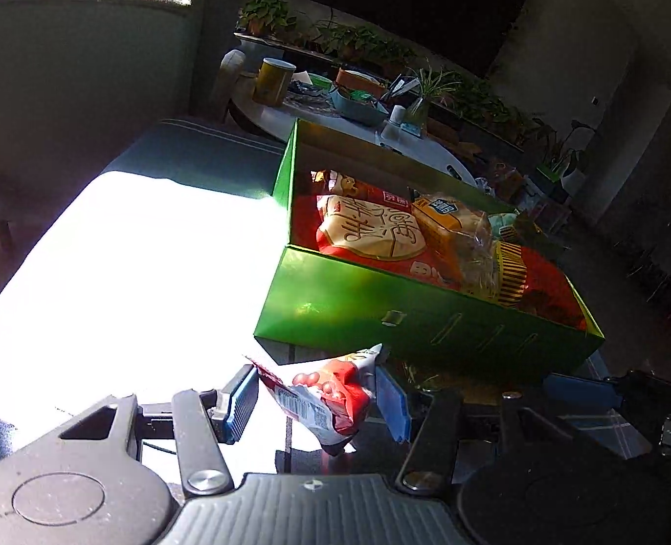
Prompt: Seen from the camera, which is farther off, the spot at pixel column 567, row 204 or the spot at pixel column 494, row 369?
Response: The spot at pixel column 567, row 204 is farther.

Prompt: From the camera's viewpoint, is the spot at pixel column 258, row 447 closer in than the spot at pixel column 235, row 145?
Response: yes

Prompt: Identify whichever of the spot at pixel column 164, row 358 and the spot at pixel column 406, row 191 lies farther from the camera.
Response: Looks like the spot at pixel column 406, row 191.

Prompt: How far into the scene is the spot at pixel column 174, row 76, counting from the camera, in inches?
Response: Roughly 14.9 inches.

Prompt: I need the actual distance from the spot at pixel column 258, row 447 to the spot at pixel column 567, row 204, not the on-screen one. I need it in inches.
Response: 136.4 inches

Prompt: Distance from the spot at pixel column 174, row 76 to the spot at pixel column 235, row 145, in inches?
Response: Roughly 5.5 inches.

